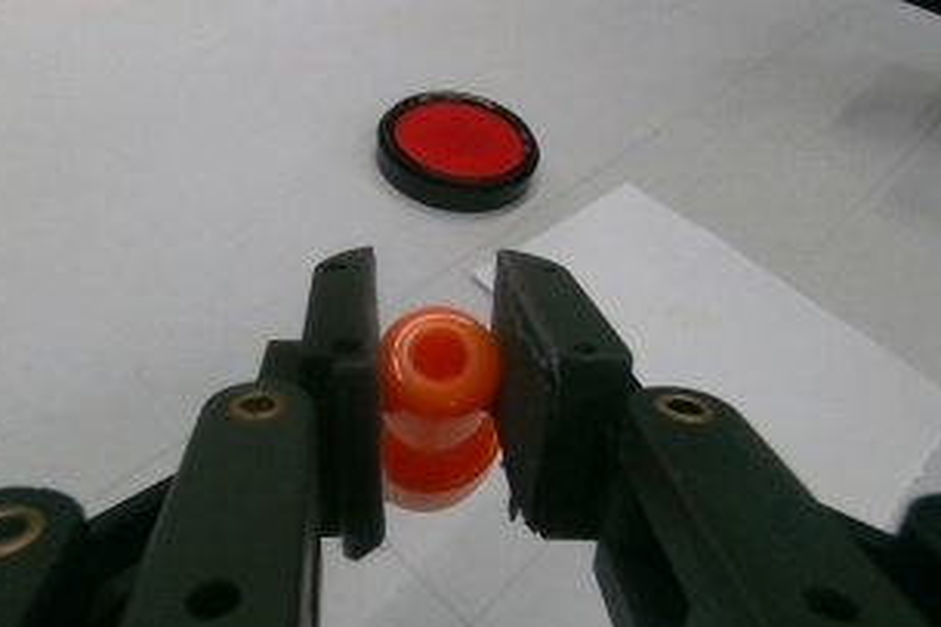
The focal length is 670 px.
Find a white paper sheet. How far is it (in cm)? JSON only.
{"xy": [726, 335], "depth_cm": 24.5}
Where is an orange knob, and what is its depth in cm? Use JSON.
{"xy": [439, 362], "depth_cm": 10.8}
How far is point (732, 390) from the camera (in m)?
0.229
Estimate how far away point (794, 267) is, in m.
0.274
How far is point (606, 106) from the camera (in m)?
0.335
